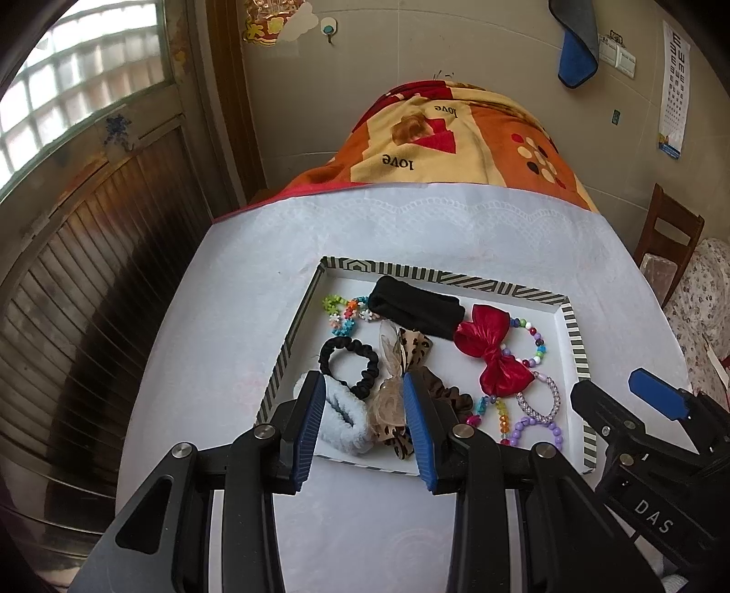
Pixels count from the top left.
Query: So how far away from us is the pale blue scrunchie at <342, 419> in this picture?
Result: 213mm
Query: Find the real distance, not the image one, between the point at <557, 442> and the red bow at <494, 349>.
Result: 130mm
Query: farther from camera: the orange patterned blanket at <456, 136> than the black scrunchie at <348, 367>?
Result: yes
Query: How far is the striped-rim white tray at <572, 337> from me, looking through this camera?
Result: 276mm
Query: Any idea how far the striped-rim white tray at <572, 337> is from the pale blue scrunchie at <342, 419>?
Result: 286mm
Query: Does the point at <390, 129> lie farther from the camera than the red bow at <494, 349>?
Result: yes
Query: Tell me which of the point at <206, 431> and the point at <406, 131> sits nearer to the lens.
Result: the point at <206, 431>
